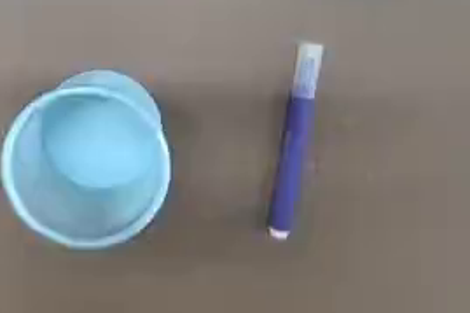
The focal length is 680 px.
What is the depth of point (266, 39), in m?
0.44
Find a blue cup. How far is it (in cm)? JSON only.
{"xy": [88, 154], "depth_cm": 45.4}
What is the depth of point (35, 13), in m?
0.43
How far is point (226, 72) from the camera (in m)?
0.44
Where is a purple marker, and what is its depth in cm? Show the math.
Location: (301, 105)
Opposite edges: (279, 239), (313, 44)
Apparent span = √((313 − 279)² + (239 − 44)²) = 198 px
True span ≈ 13.1 cm
Distance from the camera = focal length × true span / apparent span = 680 × 13.1 / 198 = 45.0 cm
